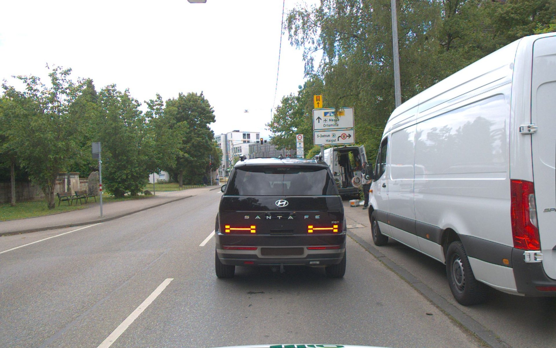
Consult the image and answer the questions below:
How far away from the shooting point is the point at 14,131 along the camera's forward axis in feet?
67.0

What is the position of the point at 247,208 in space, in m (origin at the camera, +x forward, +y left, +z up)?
(6.03, 0.45, -0.45)

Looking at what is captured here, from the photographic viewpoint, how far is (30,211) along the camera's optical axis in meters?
22.3

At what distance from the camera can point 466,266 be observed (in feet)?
17.3

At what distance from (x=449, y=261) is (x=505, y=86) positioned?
2266 millimetres

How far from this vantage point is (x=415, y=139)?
690cm

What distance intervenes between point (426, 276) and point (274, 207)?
8.64ft

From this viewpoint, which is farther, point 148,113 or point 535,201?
point 148,113

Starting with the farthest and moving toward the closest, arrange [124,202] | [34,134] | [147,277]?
[124,202]
[34,134]
[147,277]

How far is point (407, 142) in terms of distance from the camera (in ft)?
24.1

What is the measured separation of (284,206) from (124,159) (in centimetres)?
2806

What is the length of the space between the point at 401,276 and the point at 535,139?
11.5ft

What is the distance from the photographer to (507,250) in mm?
4286

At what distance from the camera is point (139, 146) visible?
3228 cm

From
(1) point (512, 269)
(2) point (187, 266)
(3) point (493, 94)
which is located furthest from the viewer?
(2) point (187, 266)

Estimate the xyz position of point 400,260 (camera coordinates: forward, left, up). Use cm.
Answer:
(793, -200, -145)

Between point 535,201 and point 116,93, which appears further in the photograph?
point 116,93

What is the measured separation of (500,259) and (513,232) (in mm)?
348

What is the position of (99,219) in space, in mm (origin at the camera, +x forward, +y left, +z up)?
(18302, 7156, -1812)

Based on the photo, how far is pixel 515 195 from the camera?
13.5 feet

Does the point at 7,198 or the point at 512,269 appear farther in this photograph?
the point at 7,198

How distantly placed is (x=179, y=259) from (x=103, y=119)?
25.0 metres

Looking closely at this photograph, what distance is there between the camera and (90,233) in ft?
45.4
